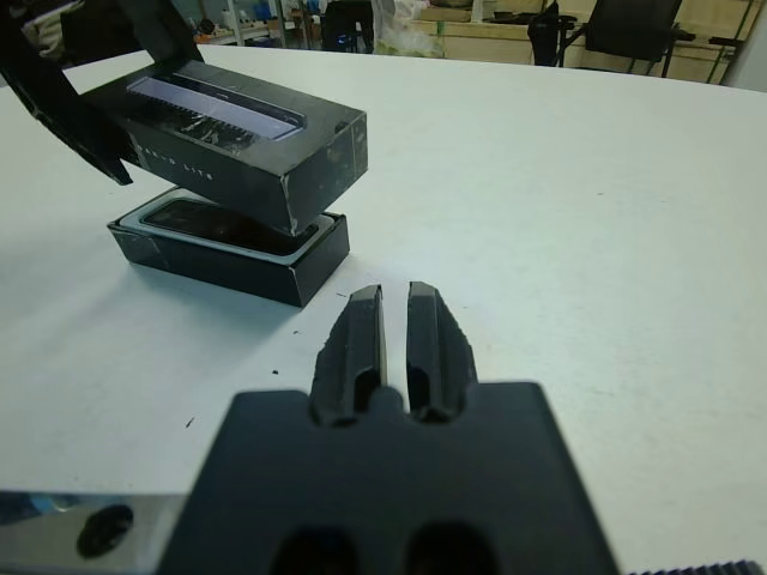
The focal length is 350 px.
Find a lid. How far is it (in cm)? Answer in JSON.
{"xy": [228, 126], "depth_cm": 13.7}
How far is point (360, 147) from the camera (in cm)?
15.4
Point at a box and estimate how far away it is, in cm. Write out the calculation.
Pixel: (241, 266)
Edges: (109, 227), (339, 264)
Span in the image = sqrt((339 - 109)**2 + (264 - 227)**2) = 233 px
Actual span ~ 11.2 cm
Depth = focal length * actual span / span in the image = 350 * 11.2 / 233 = 16.8 cm
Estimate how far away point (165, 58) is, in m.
0.166
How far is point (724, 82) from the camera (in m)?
1.840
